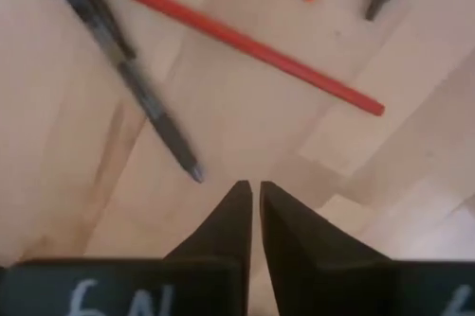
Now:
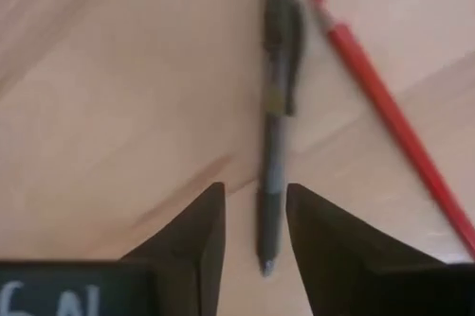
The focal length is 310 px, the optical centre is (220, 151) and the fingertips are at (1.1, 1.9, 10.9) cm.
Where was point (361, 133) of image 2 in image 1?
[196, 47]
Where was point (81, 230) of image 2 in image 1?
[65, 201]
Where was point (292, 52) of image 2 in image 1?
[103, 14]
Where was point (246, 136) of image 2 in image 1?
[119, 87]
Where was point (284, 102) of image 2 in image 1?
[123, 53]
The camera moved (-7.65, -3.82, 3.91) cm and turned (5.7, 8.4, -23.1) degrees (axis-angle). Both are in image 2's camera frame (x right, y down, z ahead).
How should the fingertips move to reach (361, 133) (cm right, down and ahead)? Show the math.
Same point in image 1: (196, 47)
Lens distortion: small
Corrected for the turn = (196, 47) rotated by (-5.7, -8.4, 23.1) degrees = (188, 69)
Disparity in x = 188 - 361 = -173 px
Pixels from centre = 188 - 220 = -32 px
Depth = (focal length × move right - pixels from centre × move ahead) / disparity = (310 × (-7.65) - (-32) × 3.91) / (-173) = (-2371.5 - (-125.12)) / (-173) = -2246.38 / (-173) = 13.0 cm
Right of the camera = (x - centre x) × depth / focal length = (361 - 220) × 13.0 / 310 = 5.9 cm
Down from the camera = (y - centre y) × depth / focal length = (133 - 151) × 13.0 / 310 = -0.8 cm
From the fingertips = (right, down, depth) - fingertips = (5.9, -0.8, 13.0) - (1.1, 1.9, 10.9) = (4.8, -2.7, 2.1) cm
If I closed now, would that point be between the fingertips? no
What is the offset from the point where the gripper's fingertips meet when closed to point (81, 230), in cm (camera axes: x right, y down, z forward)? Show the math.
Same point in image 1: (65, 201)
Lens distortion: small
Corrected for the turn = (65, 201) rotated by (-5.7, -8.4, 23.1) degrees = (-13, 157)
Disparity in x = -13 - 81 = -94 px
Pixels from centre = -13 - 220 = -233 px
Depth = (focal length × move right - pixels from centre × move ahead) / disparity = (310 × (-7.65) - (-233) × 3.91) / (-94) = (-2371.5 - (-911.03)) / (-94) = -1460.47 / (-94) = 15.5 cm
Right of the camera = (x - centre x) × depth / focal length = (81 - 220) × 15.5 / 310 = -7.0 cm
Down from the camera = (y - centre y) × depth / focal length = (230 - 151) × 15.5 / 310 = 4.0 cm
From the fingertips = (right, down, depth) - fingertips = (-7.0, 4.0, 15.5) - (1.1, 1.9, 10.9) = (-8.1, 2.1, 4.6) cm
If I closed now, would that point be between the fingertips? no
